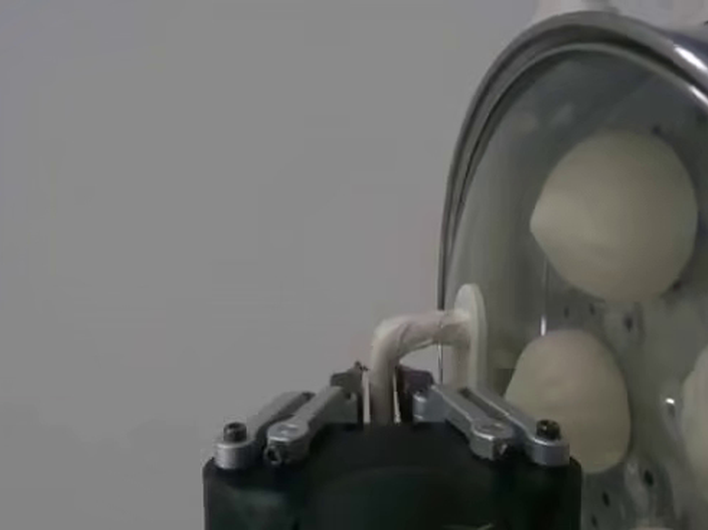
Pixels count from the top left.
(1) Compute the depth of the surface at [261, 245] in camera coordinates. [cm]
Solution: about 53.6 centimeters
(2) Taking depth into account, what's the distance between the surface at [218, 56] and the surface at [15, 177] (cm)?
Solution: about 26.3 centimeters
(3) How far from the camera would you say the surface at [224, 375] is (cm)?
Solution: about 53.7 centimeters
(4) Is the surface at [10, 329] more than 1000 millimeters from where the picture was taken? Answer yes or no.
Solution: no
